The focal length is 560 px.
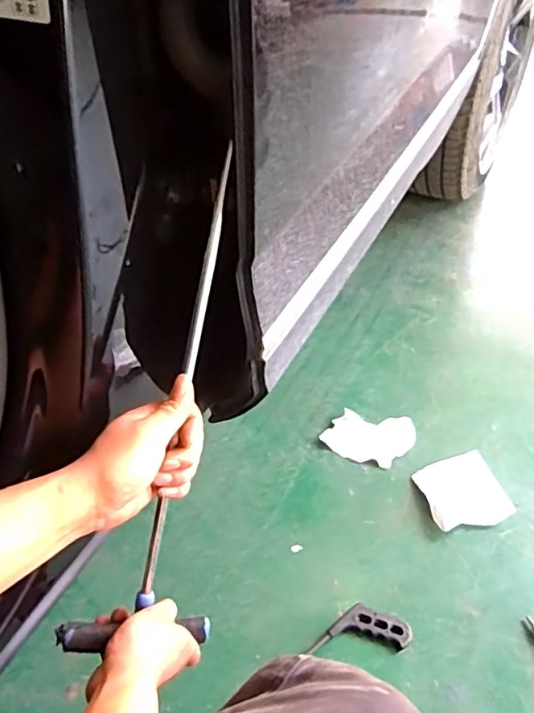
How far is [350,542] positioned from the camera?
2.948 feet

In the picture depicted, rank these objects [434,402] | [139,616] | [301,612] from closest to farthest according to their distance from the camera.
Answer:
[139,616]
[301,612]
[434,402]

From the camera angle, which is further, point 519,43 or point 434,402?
point 519,43

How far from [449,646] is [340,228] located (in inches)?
24.08

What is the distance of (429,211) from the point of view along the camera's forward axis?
1617 mm

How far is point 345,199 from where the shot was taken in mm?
652

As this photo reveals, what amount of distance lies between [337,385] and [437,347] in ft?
0.847

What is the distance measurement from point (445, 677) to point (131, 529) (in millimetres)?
536

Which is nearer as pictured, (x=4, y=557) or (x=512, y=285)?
(x=4, y=557)

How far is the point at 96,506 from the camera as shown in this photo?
0.450 meters

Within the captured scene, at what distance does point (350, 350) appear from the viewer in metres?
1.225

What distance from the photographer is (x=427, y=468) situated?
3.248 feet

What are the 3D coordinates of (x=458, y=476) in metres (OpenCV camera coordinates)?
(0.345, 0.215, 0.972)

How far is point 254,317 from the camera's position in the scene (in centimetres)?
53.6

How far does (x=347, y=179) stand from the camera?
0.649 meters

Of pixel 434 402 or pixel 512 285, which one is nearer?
pixel 434 402

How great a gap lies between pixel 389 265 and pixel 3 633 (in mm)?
1201

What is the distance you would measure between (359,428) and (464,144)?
727mm

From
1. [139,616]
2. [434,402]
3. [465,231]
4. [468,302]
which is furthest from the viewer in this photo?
[465,231]

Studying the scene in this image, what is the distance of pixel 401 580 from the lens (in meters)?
0.850

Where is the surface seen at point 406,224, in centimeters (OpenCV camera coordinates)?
(38.9, -36.1, 158.4)

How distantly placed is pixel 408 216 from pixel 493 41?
51.8 centimetres

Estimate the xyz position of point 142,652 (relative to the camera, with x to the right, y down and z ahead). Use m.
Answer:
(-0.112, 0.266, 0.491)
